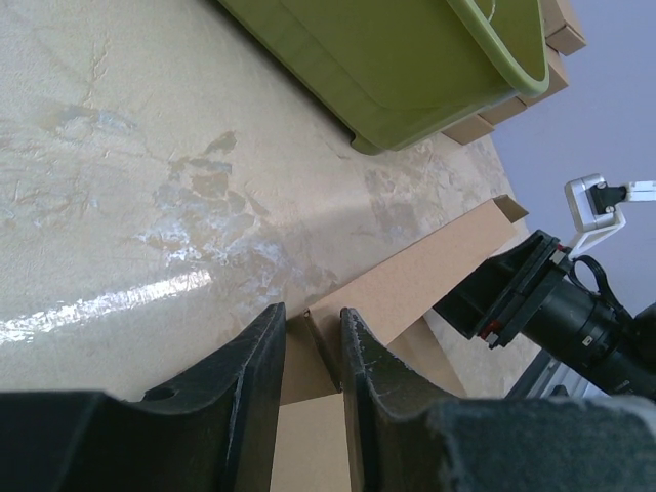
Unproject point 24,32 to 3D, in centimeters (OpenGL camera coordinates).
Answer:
(-17.9, 12.5, -22.8)

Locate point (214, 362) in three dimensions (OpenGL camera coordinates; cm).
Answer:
(-2.8, -2.6, -9.1)

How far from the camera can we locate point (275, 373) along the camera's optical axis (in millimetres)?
119

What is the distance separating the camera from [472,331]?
314mm

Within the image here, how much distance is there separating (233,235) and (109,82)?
0.410 feet

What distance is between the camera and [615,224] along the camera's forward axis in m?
0.29

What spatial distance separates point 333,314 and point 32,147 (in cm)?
19.1

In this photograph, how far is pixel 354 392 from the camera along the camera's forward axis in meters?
0.08

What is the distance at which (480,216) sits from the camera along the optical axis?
10.06 inches

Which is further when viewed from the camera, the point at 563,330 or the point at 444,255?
the point at 563,330

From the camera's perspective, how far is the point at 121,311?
220 millimetres

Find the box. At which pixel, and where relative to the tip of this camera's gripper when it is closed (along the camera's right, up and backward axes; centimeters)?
(410,277), offset (4.4, 1.1, -4.0)

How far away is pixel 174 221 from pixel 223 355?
18.3 centimetres

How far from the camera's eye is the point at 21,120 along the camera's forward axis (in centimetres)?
21.4

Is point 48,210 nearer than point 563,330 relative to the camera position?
Yes

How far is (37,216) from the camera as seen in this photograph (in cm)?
20.6

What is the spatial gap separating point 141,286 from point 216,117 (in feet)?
0.47
